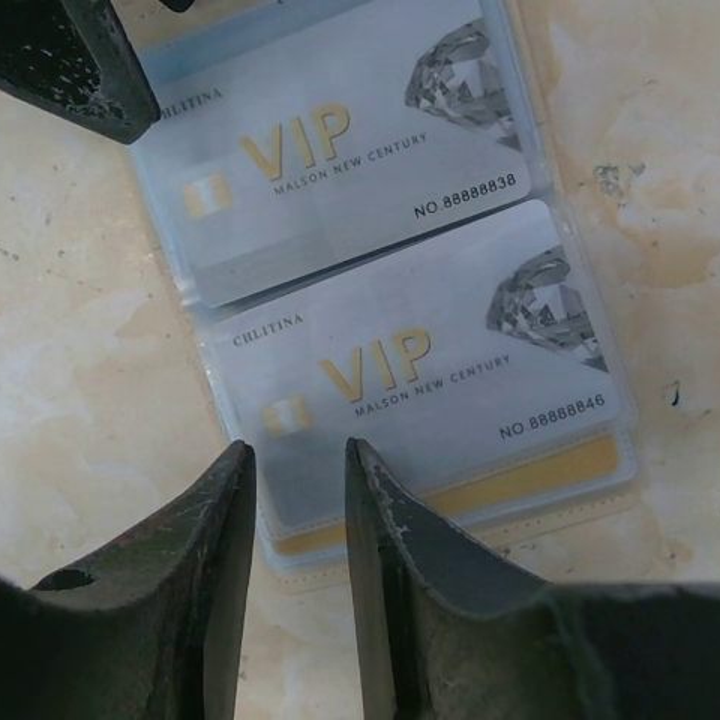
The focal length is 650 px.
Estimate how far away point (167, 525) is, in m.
0.09
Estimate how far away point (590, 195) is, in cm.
16.1
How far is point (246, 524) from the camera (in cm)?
12.7
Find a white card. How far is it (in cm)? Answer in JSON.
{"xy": [332, 146], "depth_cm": 15.4}
